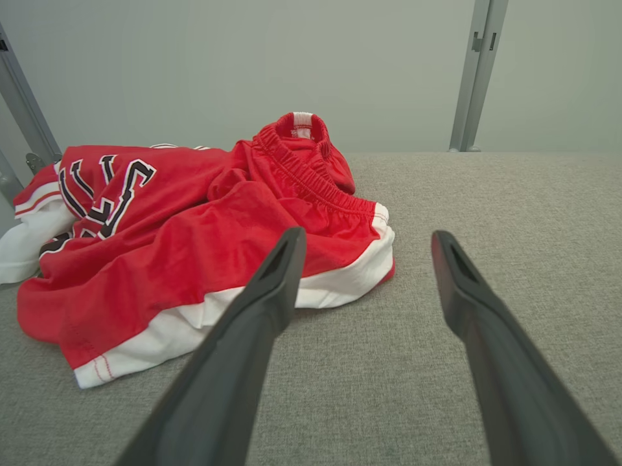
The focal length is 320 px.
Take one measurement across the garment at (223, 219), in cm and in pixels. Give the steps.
True span ≈ 26.6 cm
Endpoints: (20, 287), (352, 177)
Span in pixels = sqrt((352 - 20)^2 + (287 - 177)^2) = 350 px
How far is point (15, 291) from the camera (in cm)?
24.5
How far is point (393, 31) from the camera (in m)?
0.629
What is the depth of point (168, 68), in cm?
64.2
